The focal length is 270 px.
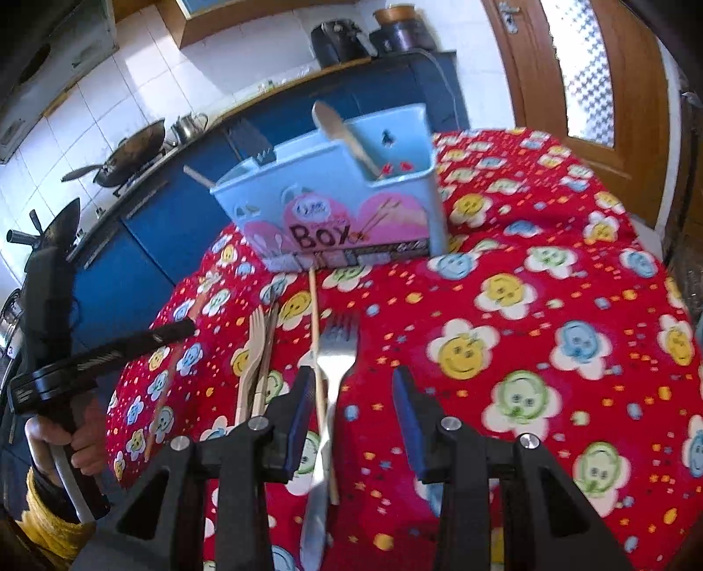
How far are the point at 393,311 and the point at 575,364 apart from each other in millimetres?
121

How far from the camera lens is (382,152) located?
200mm

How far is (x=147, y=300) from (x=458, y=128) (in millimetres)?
1586

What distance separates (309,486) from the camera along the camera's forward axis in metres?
0.120

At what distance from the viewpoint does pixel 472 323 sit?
0.149 metres

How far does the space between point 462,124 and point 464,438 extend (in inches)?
62.84

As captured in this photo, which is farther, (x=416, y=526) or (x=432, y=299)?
(x=432, y=299)

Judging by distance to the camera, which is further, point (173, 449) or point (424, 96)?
point (424, 96)

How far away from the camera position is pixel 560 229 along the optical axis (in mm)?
184

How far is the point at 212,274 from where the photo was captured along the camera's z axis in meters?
0.352

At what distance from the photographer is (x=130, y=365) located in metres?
0.270

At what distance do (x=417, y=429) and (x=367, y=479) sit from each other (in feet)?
0.196

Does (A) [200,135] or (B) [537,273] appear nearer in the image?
(B) [537,273]

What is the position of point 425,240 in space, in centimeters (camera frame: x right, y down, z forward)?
(5.6, -4.9, 19.7)

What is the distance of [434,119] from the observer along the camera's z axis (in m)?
1.021

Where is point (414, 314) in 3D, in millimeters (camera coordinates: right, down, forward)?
(40, 6, 171)

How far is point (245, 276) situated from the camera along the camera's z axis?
11.43 inches

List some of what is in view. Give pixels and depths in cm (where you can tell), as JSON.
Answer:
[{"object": "wooden spoon", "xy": [347, 136]}, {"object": "cloth", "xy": [527, 334], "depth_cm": 12.9}]
